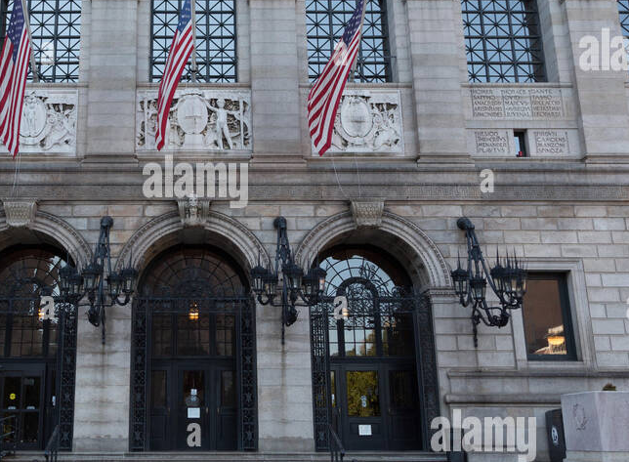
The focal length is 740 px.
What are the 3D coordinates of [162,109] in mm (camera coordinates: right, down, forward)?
(-3670, -2928, 17499)

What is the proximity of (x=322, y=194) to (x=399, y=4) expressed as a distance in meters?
6.23

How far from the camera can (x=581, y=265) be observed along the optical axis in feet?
66.5

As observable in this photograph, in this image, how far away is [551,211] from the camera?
808 inches

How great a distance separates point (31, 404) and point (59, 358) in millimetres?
1822

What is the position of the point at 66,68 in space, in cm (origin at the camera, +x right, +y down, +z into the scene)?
(-700, -461, 2011)

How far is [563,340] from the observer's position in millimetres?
20125

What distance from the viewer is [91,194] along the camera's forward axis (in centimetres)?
1860

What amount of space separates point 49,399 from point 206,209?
21.0ft

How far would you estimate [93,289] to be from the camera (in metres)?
16.7

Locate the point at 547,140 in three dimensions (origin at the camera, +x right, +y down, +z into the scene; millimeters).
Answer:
(6168, -2459, 21250)

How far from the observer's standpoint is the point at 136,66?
19762mm

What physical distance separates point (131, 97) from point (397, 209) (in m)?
7.66

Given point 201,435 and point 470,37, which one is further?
point 470,37

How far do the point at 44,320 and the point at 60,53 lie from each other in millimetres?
7652

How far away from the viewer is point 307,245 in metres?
19.0

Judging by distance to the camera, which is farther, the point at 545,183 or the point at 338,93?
the point at 545,183

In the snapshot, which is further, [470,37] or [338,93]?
[470,37]

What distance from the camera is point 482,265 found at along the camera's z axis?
63.3ft

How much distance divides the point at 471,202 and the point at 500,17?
623 cm

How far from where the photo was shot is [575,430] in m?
15.3
